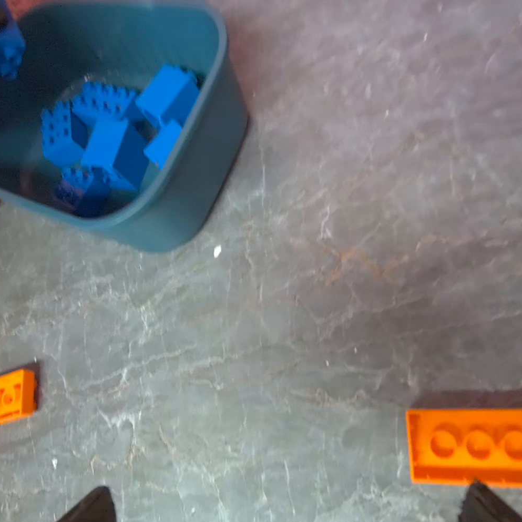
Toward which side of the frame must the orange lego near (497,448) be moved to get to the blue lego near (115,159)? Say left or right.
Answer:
left
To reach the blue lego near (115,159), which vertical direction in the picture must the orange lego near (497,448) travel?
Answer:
up
